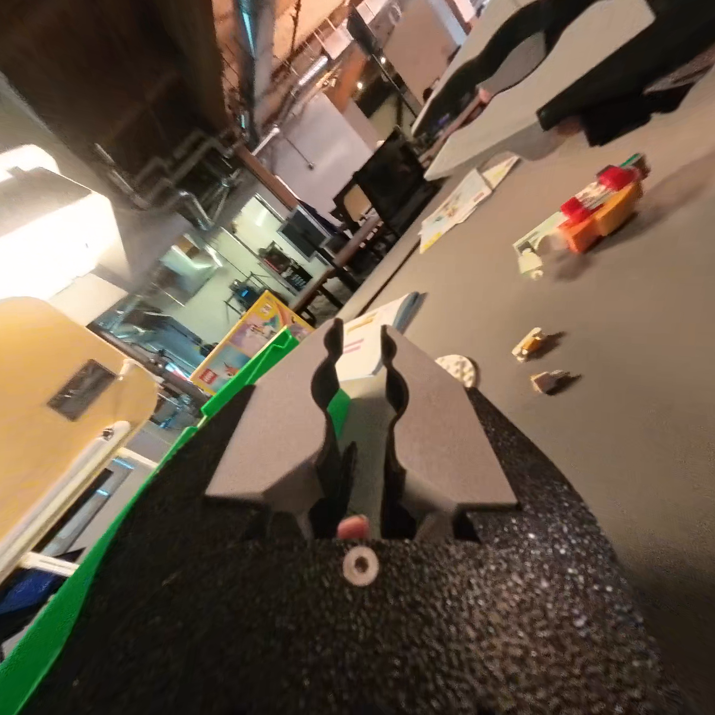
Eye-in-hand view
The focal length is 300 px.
Prompt: Point (x=564, y=425) — depth, in cm?
Response: 13.5 centimetres

Prompt: Check which of point (x=220, y=42) and point (x=479, y=369) is farther from the camera.
Response: point (x=220, y=42)

Prompt: What's the spatial distance between point (x=564, y=425) and point (x=448, y=142), in cm?
Response: 15.9 centimetres

Prompt: Compute the depth of point (x=401, y=215) in camera coordinates. Report lengths in cm.
Response: 212.3 centimetres

Prompt: Which has the larger depth value, point (x=329, y=433) or point (x=448, y=142)?
Response: point (x=448, y=142)

Prompt: i need the depth for point (x=482, y=38)
Report lengths in cm.
Response: 15.2 centimetres

